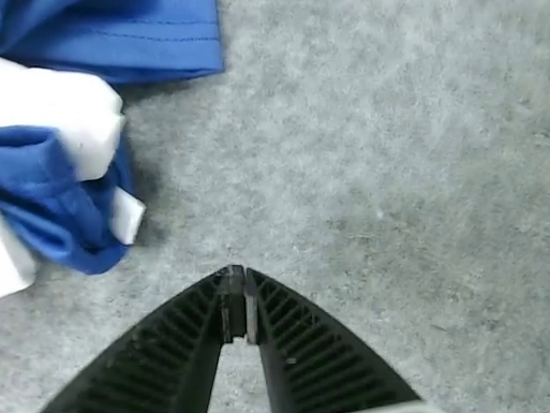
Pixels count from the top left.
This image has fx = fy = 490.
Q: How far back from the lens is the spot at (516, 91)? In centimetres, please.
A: The camera is 17.7 centimetres from the spot at (516, 91).
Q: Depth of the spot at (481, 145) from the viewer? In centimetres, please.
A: 17.8 centimetres.
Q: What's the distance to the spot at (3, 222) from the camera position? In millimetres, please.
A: The camera is 134 millimetres from the spot at (3, 222).
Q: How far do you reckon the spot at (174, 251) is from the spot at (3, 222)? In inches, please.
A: Close to 2.3 inches.
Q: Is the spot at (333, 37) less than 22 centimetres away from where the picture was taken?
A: Yes.
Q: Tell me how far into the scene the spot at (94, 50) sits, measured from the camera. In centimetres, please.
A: That's 15.5 centimetres.
